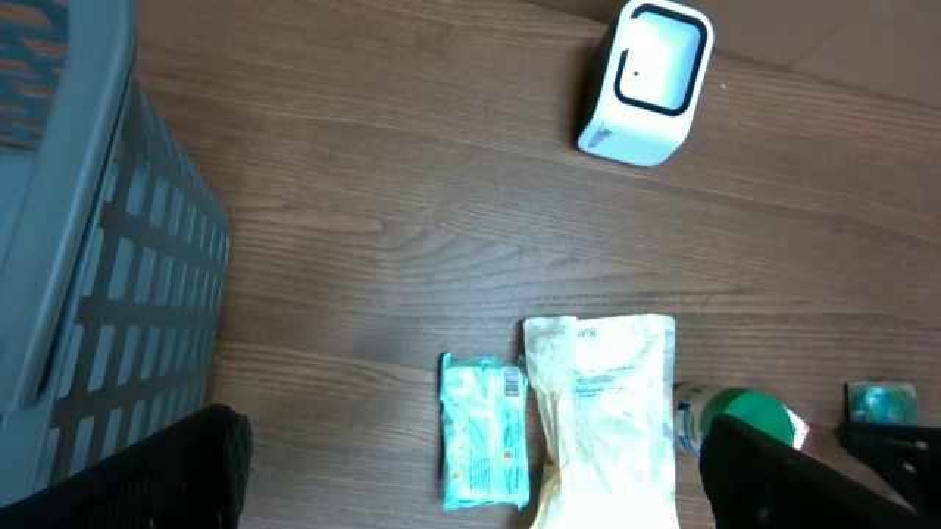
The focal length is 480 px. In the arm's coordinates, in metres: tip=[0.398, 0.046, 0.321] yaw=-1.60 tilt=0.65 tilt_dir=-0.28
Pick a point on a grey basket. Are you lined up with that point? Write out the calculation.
Grey basket: pixel (115, 225)
Spot straight below the gripper: (400, 366)
Offset right in the picture ≈ -0.123 m
Offset up in the picture ≈ 0.062 m
Picture right, in the arm's axes = (cos(yaw), sin(yaw)) = (cos(-1.60), sin(-1.60)) = (-0.029, -1.000)
Picture up, in the arm's axes = (-sin(yaw), cos(yaw)) = (1.000, -0.029)
Move = offset right · picture right + offset up · picture up = -0.123 · (-0.029, -1.000) + 0.062 · (1.000, -0.029) = (0.066, 0.121) m
Goal = tip + move = (0.398, 0.046) + (0.066, 0.121) = (0.464, 0.167) m
Length of the move = √(0.066² + 0.121²) = 0.138 m
Lined up (within 0.02 m)? 0.138 ≥ 0.02, so no
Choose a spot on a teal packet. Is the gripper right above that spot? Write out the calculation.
Teal packet: pixel (485, 384)
Spot straight below the gripper: (400, 366)
Offset right in the picture ≈ 0.071 m
Offset up in the picture ≈ -0.013 m
Picture right, in the arm's axes = (cos(yaw), sin(yaw)) = (cos(-1.60), sin(-1.60)) = (-0.029, -1.000)
Picture up, in the arm's axes = (-sin(yaw), cos(yaw)) = (1.000, -0.029)
Move = offset right · picture right + offset up · picture up = 0.071 · (-0.029, -1.000) + (-0.013) · (1.000, -0.029) = (-0.015, -0.071) m
Goal = tip + move = (0.398, 0.046) + (-0.015, -0.071) = (0.383, -0.025) m
Length of the move = √((-0.015)² + (-0.071)²) = 0.073 m
Lined up (within 0.02 m)? 0.073 ≥ 0.02, so no
